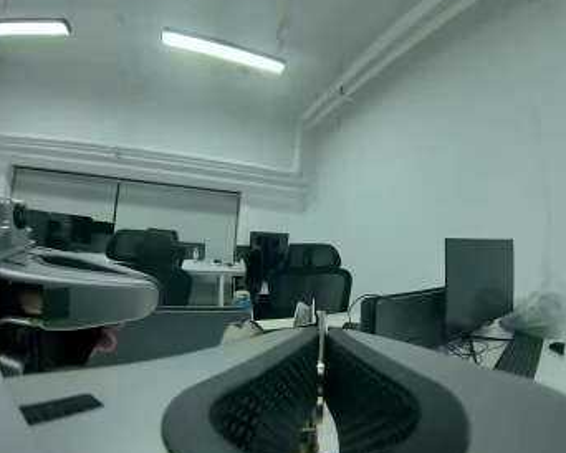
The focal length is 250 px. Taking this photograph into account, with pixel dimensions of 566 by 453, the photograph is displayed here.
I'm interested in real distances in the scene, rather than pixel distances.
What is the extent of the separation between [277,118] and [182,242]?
234.7 cm

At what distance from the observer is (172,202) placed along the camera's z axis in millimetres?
3675

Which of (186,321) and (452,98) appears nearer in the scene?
(186,321)

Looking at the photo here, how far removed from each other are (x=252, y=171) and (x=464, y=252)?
9.824ft

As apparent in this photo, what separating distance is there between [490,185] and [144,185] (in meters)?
4.106

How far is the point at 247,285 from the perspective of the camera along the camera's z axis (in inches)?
122.17

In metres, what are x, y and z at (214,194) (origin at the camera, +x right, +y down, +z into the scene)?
(-1.065, -0.487, 3.857)

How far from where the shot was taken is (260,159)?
3664mm

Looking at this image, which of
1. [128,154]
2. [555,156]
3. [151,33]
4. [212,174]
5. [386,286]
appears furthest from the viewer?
[212,174]

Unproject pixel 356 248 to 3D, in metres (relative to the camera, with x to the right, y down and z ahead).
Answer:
(0.794, 0.252, 2.636)

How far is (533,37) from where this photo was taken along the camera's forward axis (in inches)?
31.46

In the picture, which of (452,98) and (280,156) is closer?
(452,98)

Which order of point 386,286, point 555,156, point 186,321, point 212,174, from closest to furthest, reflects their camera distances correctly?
point 186,321
point 555,156
point 386,286
point 212,174

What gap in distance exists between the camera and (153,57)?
2789 millimetres

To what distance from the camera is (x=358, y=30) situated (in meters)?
2.105

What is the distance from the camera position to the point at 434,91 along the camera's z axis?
1.652 metres

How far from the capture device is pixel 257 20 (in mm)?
2195

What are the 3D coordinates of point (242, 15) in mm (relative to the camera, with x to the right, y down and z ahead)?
(-516, -2183, 2147)

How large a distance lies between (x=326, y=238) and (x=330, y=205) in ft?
1.454

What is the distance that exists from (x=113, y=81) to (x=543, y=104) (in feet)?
15.639

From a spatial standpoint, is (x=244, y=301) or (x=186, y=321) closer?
(x=186, y=321)

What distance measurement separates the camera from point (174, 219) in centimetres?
367.1

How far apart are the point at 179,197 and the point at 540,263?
408.7 centimetres
